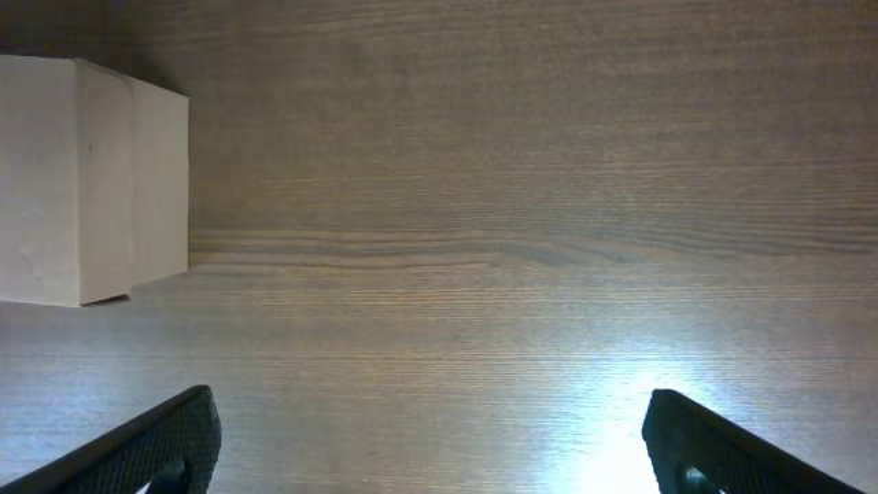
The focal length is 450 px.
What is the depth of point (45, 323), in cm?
36.3
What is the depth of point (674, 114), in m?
0.32
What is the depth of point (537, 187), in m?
0.33
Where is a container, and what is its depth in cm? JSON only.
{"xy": [82, 179], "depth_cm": 24.6}
